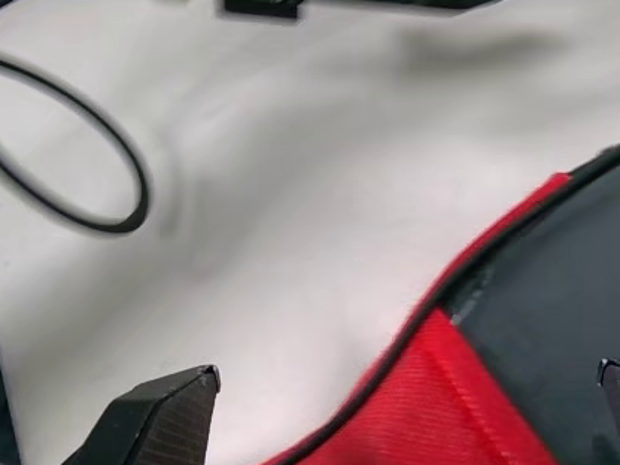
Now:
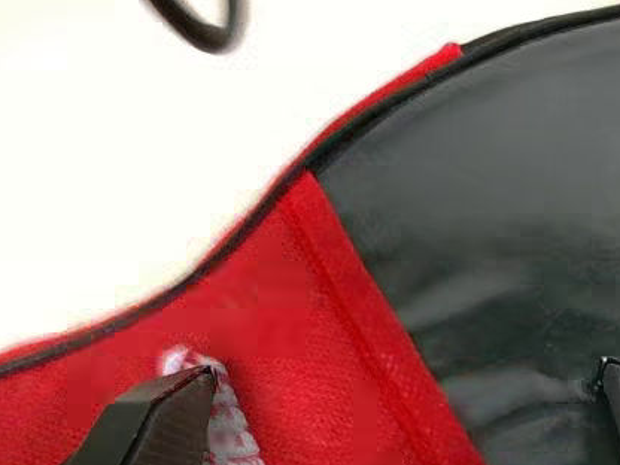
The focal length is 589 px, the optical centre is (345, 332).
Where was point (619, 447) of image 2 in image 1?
on the gripper
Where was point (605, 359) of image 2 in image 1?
on the gripper
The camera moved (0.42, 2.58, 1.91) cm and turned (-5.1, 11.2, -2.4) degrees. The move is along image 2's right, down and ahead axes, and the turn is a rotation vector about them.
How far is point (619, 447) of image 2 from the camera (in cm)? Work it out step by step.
In image 1: it moves with the camera, so can't triangulate
Depth by eye ≈ 9.9 cm
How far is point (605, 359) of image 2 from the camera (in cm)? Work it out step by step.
In image 1: it moves with the camera, so can't triangulate
Depth by eye ≈ 10.1 cm
